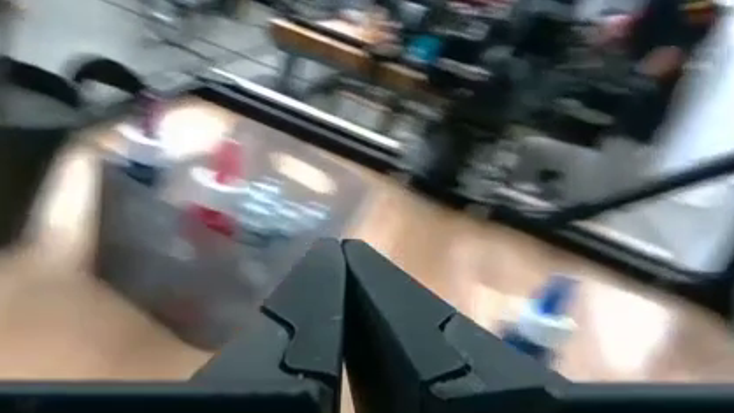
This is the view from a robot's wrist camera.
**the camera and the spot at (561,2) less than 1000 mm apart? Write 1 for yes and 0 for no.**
1

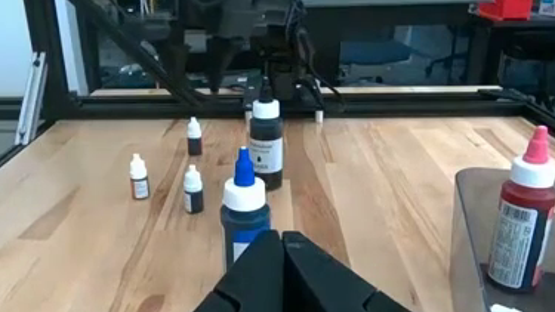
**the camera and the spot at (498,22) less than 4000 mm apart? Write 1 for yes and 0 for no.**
1

